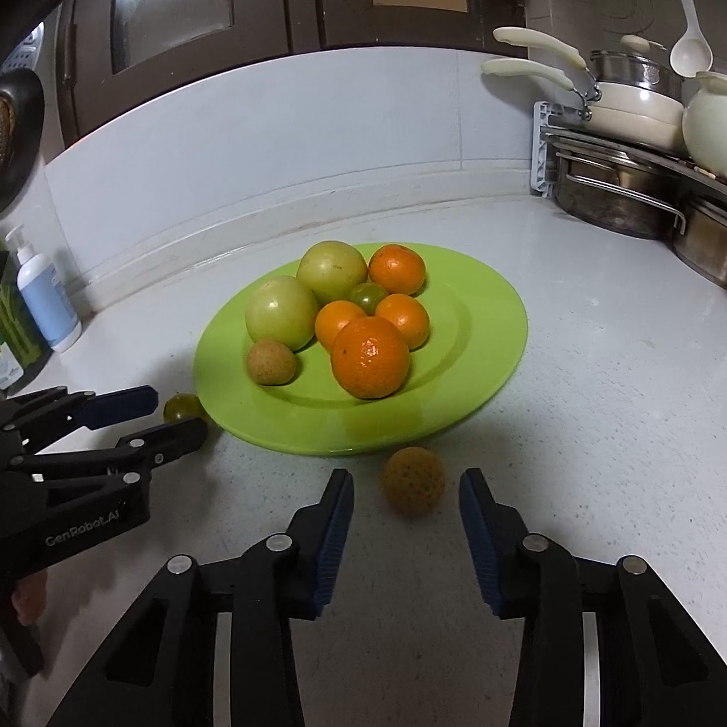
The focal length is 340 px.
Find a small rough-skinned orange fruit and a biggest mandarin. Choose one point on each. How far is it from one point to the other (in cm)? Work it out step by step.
Small rough-skinned orange fruit: pixel (414, 481), depth ≈ 12.7 cm
Biggest mandarin: pixel (371, 356), depth ≈ 15.7 cm
Gap in the image plane ≈ 5.3 cm
Depth gap = 15.7 - 12.7 = 3.0 cm
Straight-line distance = √(gap in the image plane² + depth gap²) = √(5.3² + 3.0²) = 6.1 cm
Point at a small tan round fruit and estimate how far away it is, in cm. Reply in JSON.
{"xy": [270, 362], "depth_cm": 17.6}
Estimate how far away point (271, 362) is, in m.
0.176
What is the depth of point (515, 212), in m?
0.411
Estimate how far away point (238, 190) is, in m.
0.348
